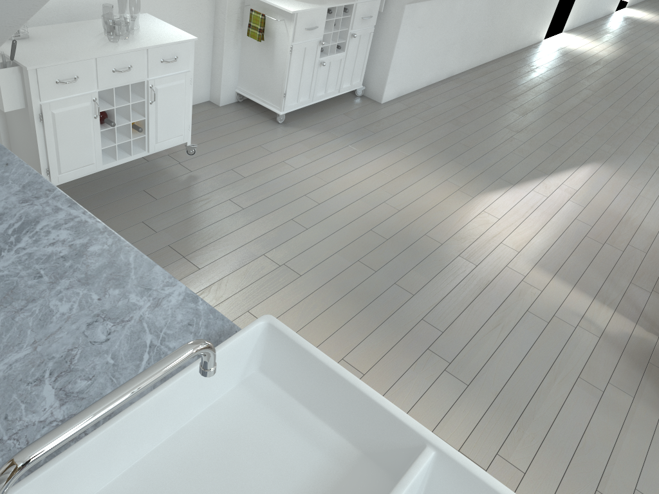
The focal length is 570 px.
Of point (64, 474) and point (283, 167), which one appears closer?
point (64, 474)

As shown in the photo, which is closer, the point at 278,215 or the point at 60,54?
the point at 60,54

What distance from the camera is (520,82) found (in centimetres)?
661

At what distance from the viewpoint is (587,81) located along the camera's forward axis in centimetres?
712

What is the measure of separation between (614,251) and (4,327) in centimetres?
378

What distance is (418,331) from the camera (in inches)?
116

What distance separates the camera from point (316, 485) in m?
1.24

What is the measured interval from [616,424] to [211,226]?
2357 mm

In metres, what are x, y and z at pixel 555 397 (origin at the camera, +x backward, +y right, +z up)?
(-2.76, 1.09, -0.81)

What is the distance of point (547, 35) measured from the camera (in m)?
12.3

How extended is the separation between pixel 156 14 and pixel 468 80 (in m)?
3.63

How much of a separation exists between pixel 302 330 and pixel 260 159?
66.0 inches

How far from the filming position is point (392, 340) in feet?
9.43

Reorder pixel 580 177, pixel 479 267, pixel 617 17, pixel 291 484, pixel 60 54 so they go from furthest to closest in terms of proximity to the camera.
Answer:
pixel 617 17 → pixel 580 177 → pixel 479 267 → pixel 60 54 → pixel 291 484

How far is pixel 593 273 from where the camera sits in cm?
368

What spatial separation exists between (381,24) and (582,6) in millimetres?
5787

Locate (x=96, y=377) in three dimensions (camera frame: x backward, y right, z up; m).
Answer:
(-1.26, -0.52, -0.33)

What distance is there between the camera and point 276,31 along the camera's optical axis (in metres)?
4.28

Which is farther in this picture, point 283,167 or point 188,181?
point 283,167

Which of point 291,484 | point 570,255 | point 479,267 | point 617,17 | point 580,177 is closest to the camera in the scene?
point 291,484

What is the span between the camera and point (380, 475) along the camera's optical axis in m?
1.29

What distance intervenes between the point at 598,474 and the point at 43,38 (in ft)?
10.9

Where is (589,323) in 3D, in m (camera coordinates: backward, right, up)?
(-3.26, 1.49, -0.53)
